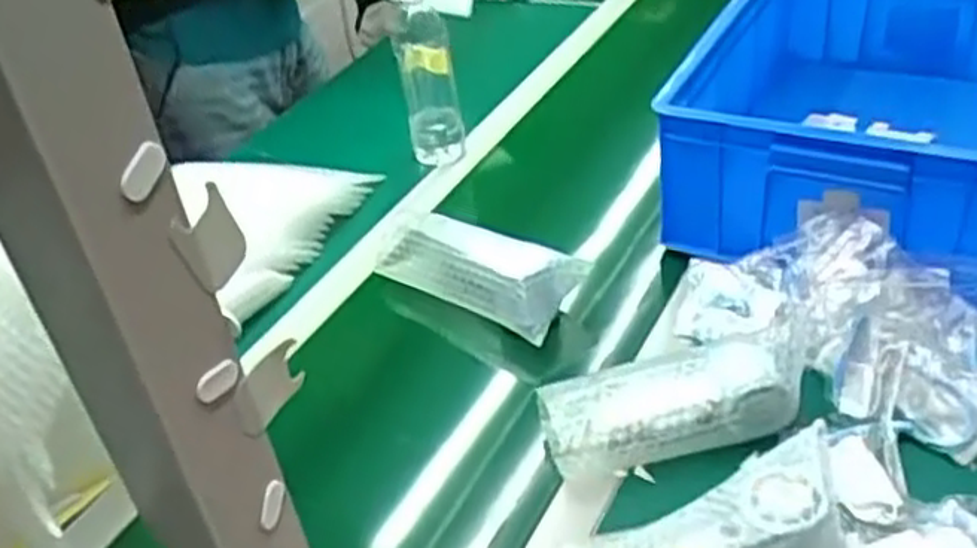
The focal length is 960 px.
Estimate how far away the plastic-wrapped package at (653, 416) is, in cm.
75.7
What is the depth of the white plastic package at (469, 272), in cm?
94.2
